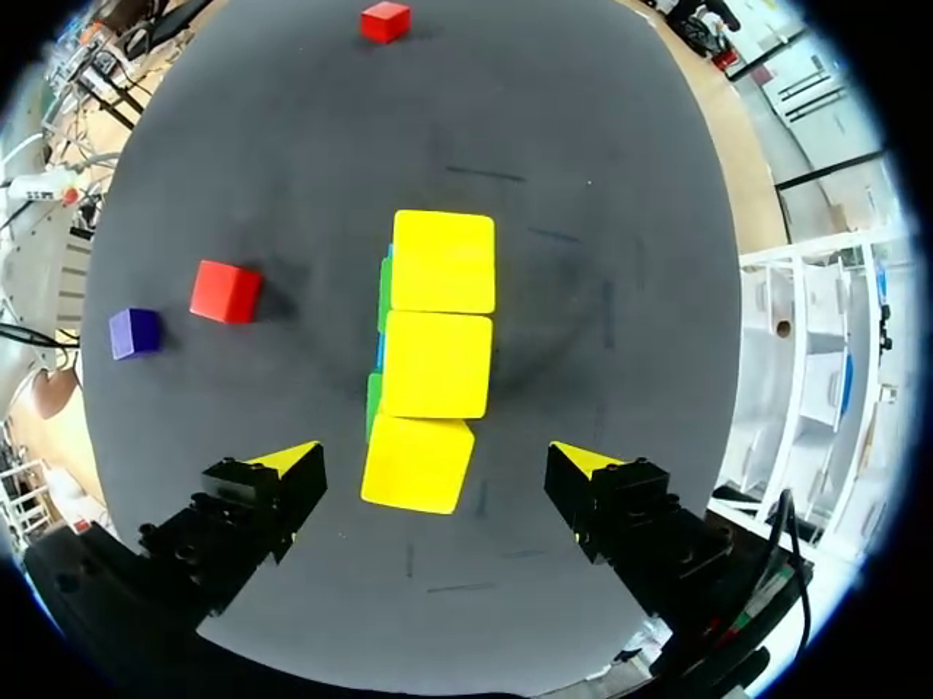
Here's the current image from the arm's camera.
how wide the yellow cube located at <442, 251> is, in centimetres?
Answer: Around 2.9 centimetres
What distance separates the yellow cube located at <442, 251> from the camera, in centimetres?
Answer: Around 8.7 centimetres
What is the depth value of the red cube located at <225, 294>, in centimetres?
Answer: Around 13.0 centimetres
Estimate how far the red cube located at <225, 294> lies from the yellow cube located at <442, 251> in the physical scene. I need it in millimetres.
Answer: Around 122 millimetres
